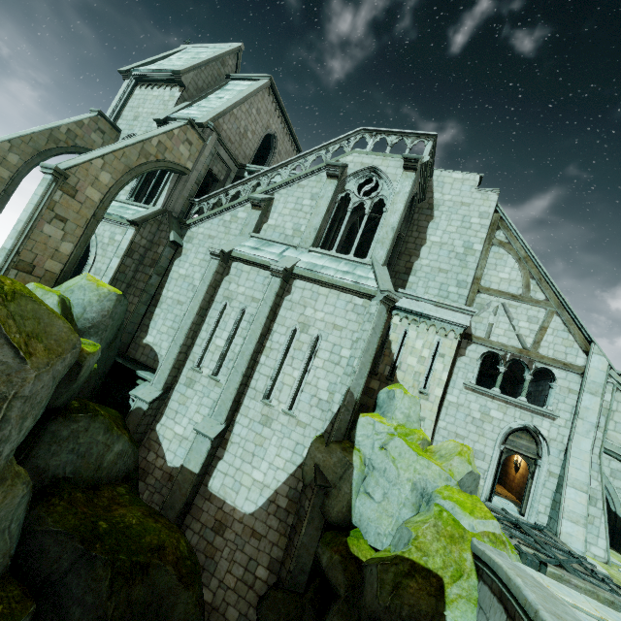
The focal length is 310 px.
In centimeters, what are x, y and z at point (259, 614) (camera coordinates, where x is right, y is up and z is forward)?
(-134, -798, 814)

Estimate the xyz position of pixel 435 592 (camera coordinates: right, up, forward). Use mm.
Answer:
(2381, -5383, 5930)

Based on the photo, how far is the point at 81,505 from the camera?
332 inches

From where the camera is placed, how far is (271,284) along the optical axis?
12156 mm

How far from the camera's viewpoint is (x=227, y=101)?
1812cm

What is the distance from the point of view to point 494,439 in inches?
499

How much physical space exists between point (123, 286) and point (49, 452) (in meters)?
8.61

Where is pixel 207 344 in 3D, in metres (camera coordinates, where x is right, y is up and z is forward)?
(-4.32, -1.44, 12.98)

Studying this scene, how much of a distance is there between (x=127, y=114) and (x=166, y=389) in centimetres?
1815

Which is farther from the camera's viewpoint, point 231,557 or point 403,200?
point 403,200

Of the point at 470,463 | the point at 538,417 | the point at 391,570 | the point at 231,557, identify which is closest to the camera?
the point at 391,570

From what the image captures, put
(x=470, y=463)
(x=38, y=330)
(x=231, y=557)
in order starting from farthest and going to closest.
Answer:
(x=231, y=557) → (x=470, y=463) → (x=38, y=330)

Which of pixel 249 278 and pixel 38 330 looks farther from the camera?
pixel 249 278

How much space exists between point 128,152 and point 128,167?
0.59m

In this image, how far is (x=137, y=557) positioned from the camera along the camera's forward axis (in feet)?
25.4

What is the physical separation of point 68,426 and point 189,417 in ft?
13.1

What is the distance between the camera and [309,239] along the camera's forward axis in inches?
535

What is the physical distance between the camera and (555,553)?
29.6 ft

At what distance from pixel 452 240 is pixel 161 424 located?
15.1 metres

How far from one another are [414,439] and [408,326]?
5560 millimetres

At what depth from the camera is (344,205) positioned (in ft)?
54.6

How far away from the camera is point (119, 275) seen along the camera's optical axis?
14.8m
